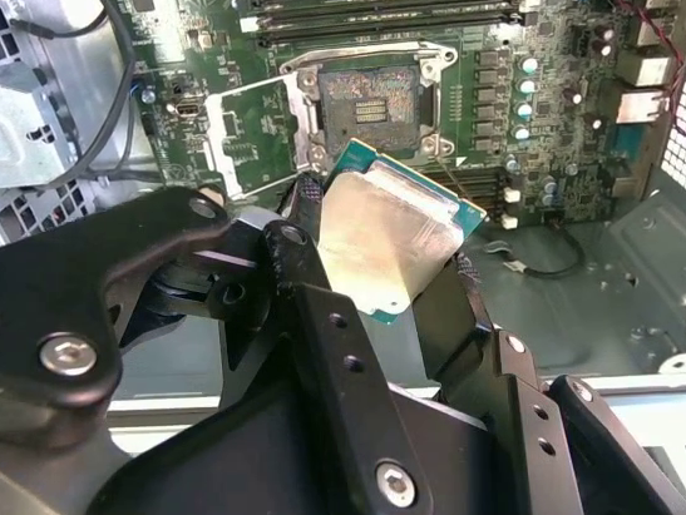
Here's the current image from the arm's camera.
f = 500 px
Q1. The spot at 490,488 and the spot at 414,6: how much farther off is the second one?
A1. 19.5 centimetres

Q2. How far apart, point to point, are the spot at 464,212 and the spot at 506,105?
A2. 19.0 centimetres

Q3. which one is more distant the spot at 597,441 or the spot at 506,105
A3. the spot at 506,105

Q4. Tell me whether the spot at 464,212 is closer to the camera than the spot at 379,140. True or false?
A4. true

